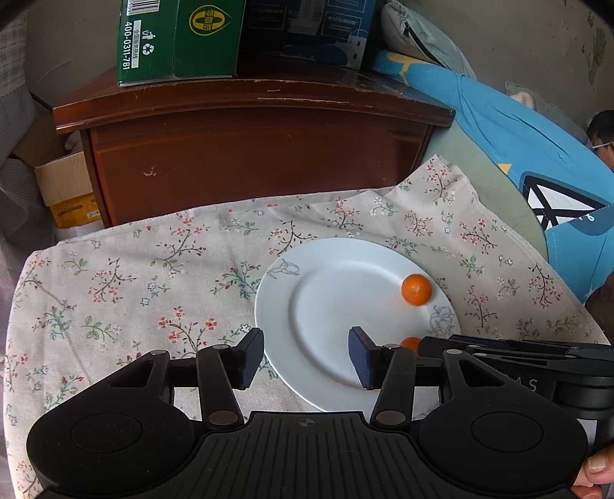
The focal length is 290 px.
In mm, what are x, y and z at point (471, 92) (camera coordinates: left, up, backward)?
(-230, 243, -301)

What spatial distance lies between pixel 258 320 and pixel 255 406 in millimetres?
71

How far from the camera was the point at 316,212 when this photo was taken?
1.221ft

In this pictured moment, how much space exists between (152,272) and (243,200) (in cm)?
14.4

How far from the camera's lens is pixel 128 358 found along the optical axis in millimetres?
200

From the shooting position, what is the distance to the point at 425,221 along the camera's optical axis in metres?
0.404

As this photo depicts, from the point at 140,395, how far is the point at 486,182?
16.16 inches

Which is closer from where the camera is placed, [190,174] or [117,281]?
[117,281]

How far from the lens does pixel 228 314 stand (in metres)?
0.247

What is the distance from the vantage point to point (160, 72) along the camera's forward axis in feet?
0.611

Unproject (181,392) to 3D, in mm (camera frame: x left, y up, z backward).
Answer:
(99, -99, -192)

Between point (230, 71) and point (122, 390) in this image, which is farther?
point (230, 71)

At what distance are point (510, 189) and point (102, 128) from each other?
46.3 centimetres

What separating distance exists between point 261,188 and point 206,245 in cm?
10.2

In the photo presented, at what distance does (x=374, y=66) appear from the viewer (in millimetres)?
457

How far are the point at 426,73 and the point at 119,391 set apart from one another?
0.520 meters

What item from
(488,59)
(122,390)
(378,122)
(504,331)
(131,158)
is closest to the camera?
(122,390)

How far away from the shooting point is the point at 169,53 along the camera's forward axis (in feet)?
0.576

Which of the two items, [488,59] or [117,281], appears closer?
[117,281]

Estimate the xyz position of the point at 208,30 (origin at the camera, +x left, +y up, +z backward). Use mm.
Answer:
(86, 201, -173)

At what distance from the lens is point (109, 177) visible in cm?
24.3

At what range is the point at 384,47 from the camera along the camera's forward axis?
0.440m

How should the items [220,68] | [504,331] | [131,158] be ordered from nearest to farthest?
[220,68] → [131,158] → [504,331]
